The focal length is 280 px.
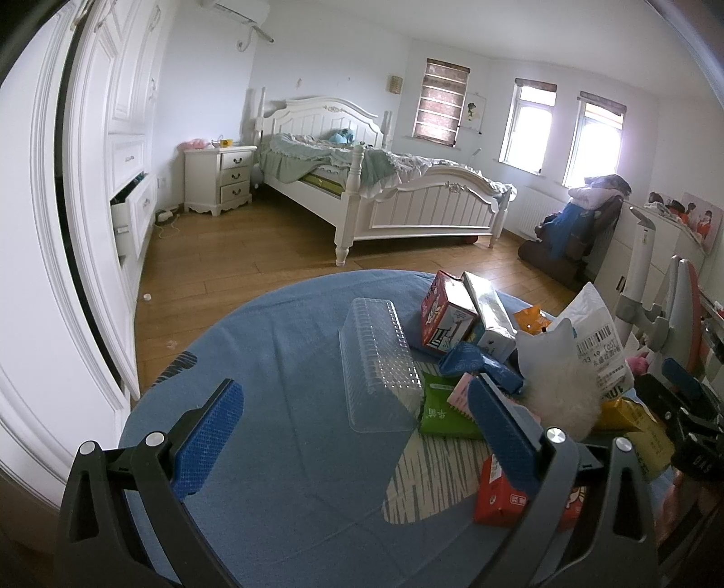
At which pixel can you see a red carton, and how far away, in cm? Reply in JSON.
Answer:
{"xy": [446, 312], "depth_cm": 23.1}

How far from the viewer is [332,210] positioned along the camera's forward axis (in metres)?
1.60

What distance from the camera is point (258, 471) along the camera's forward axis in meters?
0.14

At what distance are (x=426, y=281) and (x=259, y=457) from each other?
12.03 inches

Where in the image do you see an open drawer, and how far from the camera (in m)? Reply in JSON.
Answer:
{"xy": [132, 213], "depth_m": 0.701}

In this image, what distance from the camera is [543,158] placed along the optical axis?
2.63 m

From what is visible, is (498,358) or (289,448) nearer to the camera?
(289,448)

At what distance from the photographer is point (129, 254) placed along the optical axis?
767 mm

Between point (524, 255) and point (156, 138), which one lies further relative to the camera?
point (524, 255)

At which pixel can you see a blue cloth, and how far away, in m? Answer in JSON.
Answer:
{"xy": [281, 362], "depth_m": 0.216}

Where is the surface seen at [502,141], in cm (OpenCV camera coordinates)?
(207.2, -226.9, 303.3)

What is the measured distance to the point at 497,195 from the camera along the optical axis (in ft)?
7.46

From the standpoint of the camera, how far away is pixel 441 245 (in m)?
2.33

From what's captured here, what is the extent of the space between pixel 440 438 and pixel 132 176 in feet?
4.82

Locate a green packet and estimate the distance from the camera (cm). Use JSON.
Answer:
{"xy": [440, 418], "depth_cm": 18.4}

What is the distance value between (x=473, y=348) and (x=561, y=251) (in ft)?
9.12

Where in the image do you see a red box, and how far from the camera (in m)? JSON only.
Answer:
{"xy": [498, 497], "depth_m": 0.116}

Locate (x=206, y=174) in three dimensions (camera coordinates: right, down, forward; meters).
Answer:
(-1.284, -1.106, 1.969)

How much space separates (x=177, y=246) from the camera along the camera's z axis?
5.257 ft

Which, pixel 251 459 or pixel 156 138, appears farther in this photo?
pixel 156 138

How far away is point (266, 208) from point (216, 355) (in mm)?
2574

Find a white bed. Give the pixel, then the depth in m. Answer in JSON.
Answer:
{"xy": [398, 199], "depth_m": 1.661}

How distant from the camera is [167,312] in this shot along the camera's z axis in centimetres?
103.9
